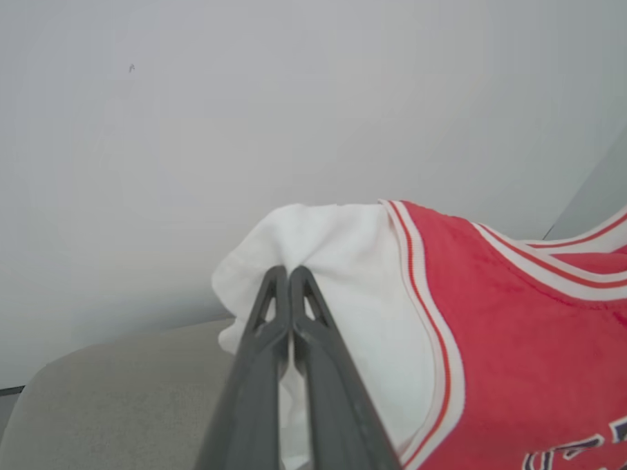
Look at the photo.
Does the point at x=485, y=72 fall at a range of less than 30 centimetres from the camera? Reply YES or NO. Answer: NO.
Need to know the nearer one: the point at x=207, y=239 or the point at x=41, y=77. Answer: The point at x=41, y=77 sits closer.
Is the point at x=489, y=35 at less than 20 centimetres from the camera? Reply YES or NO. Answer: NO.
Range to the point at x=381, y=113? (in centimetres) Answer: Roughly 43.0 centimetres.
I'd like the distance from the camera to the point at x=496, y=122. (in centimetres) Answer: Estimated at 47.7 centimetres.
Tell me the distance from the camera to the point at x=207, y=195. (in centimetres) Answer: Its depth is about 46.2 centimetres.
